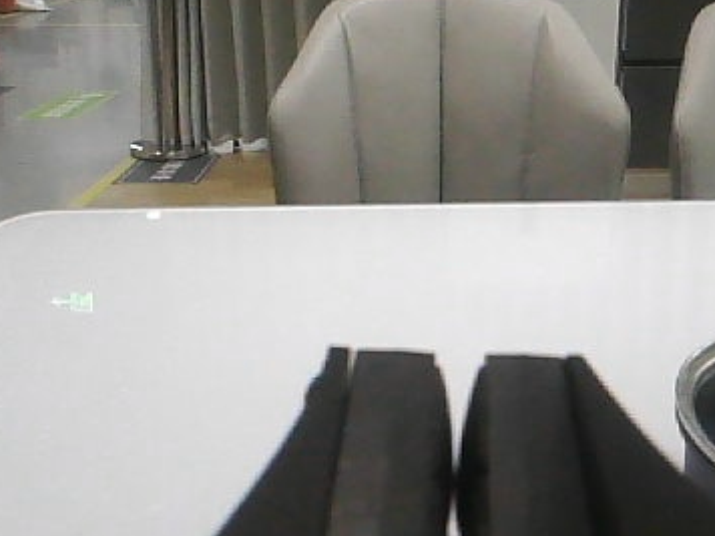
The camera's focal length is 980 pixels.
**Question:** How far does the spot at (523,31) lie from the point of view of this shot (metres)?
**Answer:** 1.322 metres

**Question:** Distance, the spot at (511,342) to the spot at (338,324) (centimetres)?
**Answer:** 11.8 centimetres

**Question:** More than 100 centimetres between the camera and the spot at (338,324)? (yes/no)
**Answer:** no

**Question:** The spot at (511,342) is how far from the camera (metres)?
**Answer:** 0.634 metres

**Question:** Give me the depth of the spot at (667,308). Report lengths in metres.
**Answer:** 0.677 metres

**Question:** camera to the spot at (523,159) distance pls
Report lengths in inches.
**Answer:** 52.4 inches

